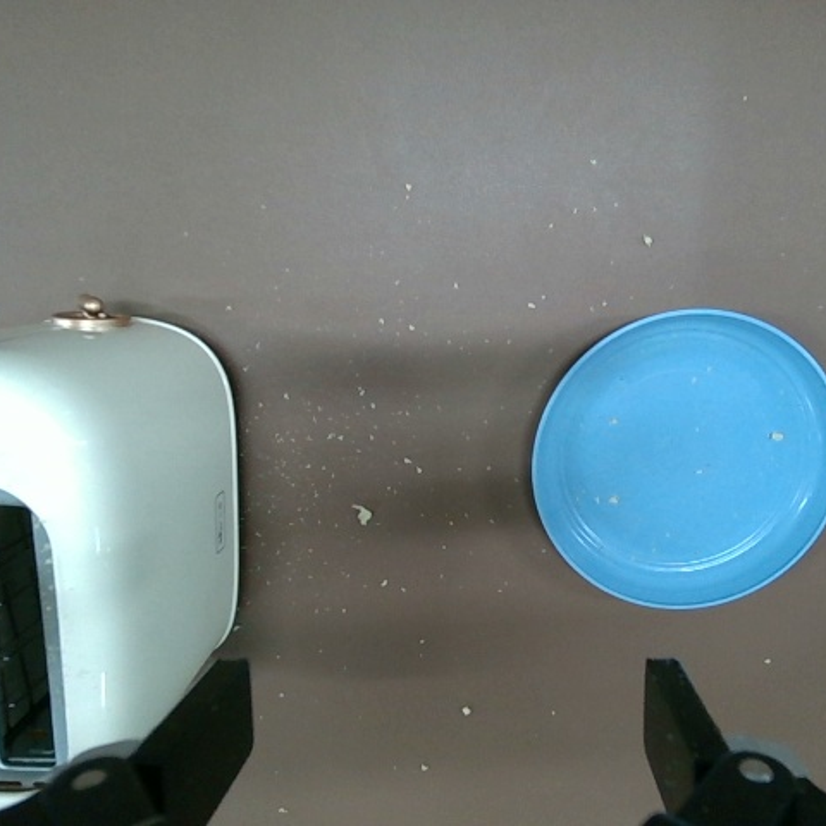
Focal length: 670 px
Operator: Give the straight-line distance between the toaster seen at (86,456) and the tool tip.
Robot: 20.0 cm.
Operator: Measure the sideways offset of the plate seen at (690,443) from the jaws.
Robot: Right 13.9 cm.
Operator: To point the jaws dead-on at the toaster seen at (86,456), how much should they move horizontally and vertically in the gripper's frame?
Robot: Left 15.9 cm, then up 3.7 cm.
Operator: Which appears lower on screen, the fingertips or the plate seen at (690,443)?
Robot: The fingertips.
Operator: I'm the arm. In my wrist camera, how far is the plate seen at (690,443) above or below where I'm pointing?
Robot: Up 2.4 cm.
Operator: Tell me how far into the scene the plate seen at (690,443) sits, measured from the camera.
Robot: 43.5 cm.
